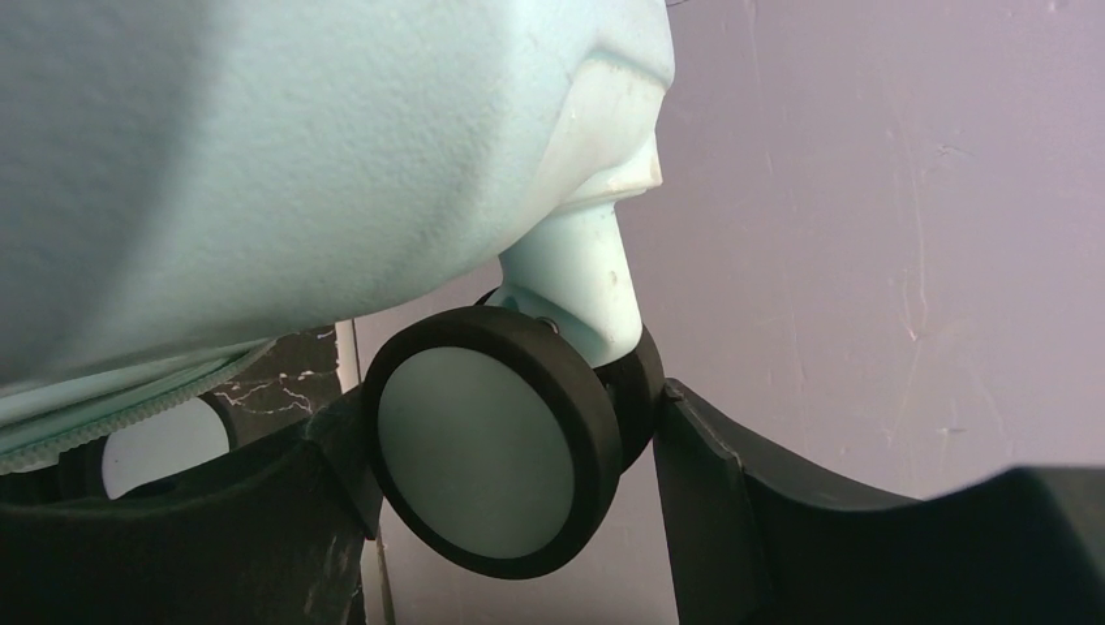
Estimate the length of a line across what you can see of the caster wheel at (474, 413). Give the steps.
True span ≈ 4.9 cm
Edge pixels: (415, 324), (571, 558)
Span in the image = √((571 - 415)² + (558 - 324)²) = 281 px
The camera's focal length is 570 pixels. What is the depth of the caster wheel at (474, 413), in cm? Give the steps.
Depth = focal length · true span / span in the image = 570 · 4.9 / 281 = 9.9 cm
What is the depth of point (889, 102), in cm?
22.6
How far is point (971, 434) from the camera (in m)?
0.22
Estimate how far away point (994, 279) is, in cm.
21.4
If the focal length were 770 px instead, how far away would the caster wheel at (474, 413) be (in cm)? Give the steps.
Depth = focal length · true span / span in the image = 770 · 4.9 / 281 = 13.4 cm
